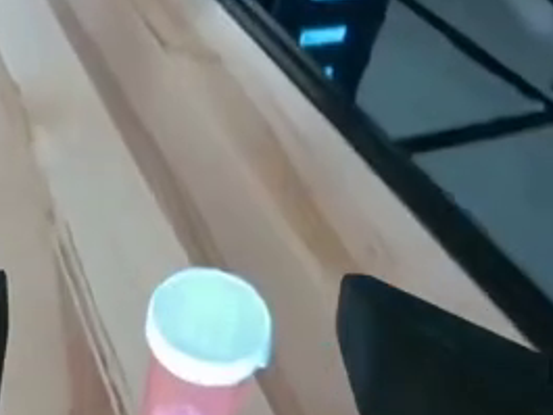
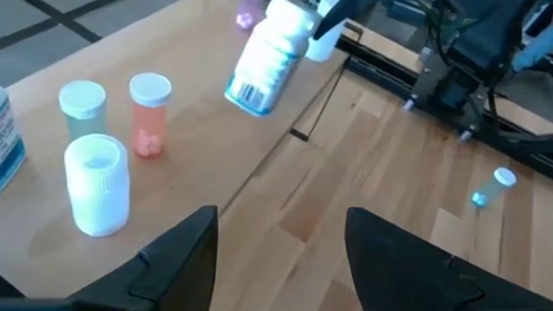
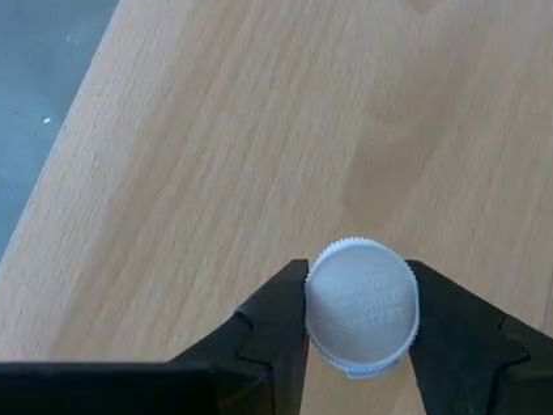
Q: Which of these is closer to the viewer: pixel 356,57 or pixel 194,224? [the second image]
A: pixel 194,224
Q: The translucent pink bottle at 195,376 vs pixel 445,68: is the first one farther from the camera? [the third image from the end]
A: No
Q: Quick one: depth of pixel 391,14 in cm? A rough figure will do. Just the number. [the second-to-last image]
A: 229
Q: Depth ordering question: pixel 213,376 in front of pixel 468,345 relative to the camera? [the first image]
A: No
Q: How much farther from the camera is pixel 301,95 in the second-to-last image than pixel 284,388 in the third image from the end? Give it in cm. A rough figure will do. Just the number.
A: 17
